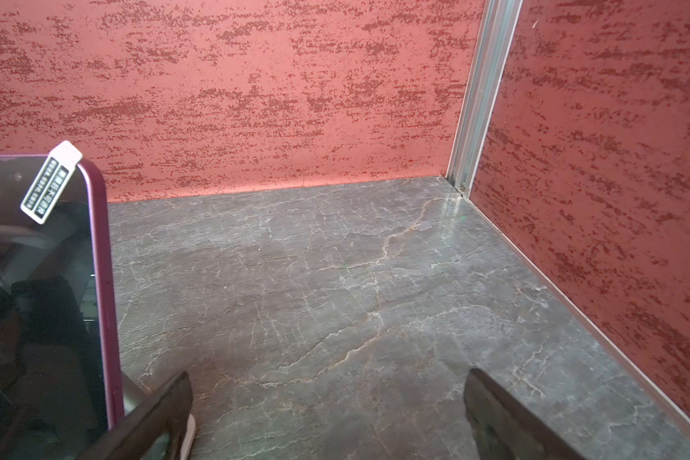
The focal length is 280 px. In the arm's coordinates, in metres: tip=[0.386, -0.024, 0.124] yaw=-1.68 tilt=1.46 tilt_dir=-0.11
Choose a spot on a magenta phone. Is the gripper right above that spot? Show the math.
Magenta phone: at (25, 322)
Spot straight below the gripper: below the image
Gap right in the image ~ -0.115 m
Gap up in the image ~ 0.022 m
Image right, in the arm's axes = (cos(yaw), sin(yaw)) = (cos(-1.68), sin(-1.68)) = (-0.109, -0.994)
Image up, in the arm's axes = (-sin(yaw), cos(yaw)) = (0.994, -0.109)
Move = gap right * image right + gap up * image up = -0.115 * (-0.109, -0.994) + 0.022 * (0.994, -0.109) = (0.034, 0.112) m
Goal = tip + move = (0.386, -0.024) + (0.034, 0.112) = (0.420, 0.088) m
Distance to move = sqrt(0.034**2 + 0.112**2) = 0.117 m
Lined up (within 0.02 m)? 0.117 >= 0.02, so no
